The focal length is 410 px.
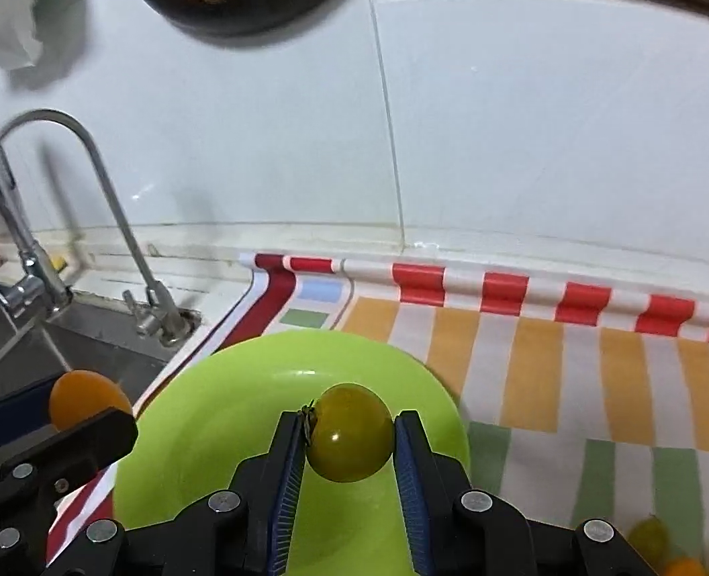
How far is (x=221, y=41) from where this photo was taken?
0.287 meters

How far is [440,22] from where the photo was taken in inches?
9.06

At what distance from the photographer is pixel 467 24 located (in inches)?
8.83

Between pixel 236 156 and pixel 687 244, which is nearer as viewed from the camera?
pixel 687 244

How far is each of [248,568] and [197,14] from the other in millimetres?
337

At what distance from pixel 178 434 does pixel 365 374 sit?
137mm

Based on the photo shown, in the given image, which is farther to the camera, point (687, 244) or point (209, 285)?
point (209, 285)

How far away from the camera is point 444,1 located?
219mm

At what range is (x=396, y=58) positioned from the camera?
0.257 m

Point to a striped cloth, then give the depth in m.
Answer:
(644, 387), 0.236 m

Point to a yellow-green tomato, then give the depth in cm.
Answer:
[351, 431], 10.6 cm

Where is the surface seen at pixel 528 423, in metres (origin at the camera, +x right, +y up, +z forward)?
(0.112, -0.085, 0.237)

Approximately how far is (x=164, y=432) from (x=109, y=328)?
0.799 feet

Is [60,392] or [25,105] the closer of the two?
[60,392]

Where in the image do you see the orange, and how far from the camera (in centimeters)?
(84, 395), 12.7 centimeters

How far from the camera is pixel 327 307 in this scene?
1.212 feet

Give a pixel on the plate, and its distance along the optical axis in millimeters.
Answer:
(207, 434), 258 millimeters

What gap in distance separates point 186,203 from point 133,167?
8.4 cm

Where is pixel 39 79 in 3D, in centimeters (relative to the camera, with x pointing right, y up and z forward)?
(-40.7, 28.1, 37.1)

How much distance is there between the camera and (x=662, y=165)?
0.224 metres

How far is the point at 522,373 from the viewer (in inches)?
10.66
